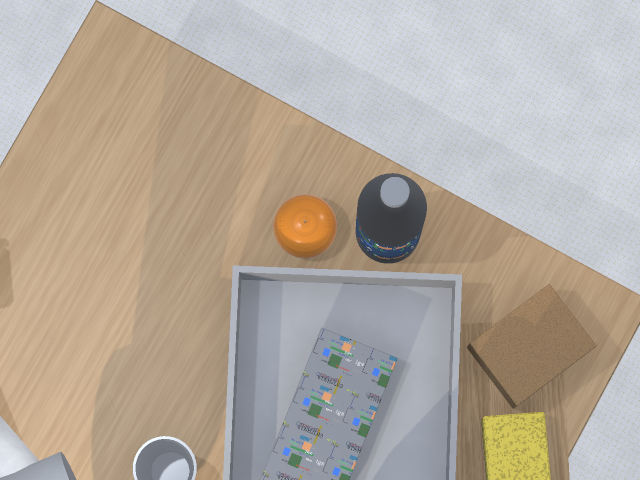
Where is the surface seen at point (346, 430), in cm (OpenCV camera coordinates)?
(3.0, 21.7, 262.4)

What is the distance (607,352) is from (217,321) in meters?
0.454

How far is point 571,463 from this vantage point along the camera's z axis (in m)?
3.345

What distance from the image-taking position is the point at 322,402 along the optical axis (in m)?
2.629

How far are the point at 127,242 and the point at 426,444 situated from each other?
42.0 centimetres

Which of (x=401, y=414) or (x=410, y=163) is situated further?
(x=410, y=163)

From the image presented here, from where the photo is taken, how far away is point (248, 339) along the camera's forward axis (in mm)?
2677

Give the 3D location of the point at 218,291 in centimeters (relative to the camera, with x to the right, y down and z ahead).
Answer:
(-11.8, 6.0, 268.7)

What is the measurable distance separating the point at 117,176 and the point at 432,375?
1.430ft

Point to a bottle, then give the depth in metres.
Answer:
(390,217), 2.463 metres

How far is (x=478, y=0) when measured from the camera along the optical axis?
135.37 inches

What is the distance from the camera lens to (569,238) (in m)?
3.389

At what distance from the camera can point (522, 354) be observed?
8.584 ft

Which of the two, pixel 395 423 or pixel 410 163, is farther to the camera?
pixel 410 163

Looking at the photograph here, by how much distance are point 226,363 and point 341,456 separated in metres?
0.177

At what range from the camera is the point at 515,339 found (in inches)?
103.10

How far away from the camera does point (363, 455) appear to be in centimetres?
265.8
